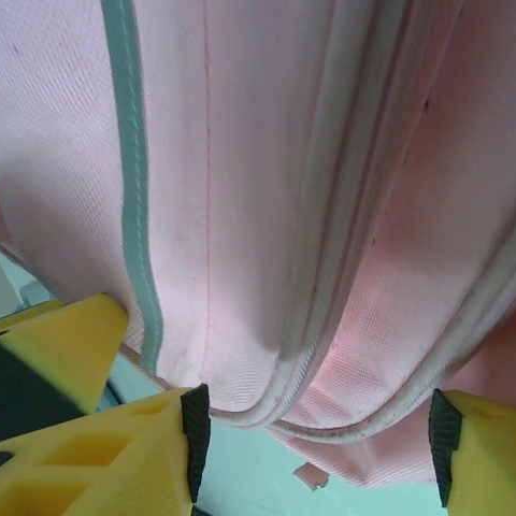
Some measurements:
[request] Sweeping sideways from the photo's centre, which direction gets you to the bag seen at 403,233 before you hit the edge, right or left?
[reply] Right.
[request] To come at the grey strip seen at 135,153 from its side facing the gripper, should you approach it from its left or right, in the camera's view?
[reply] Right.
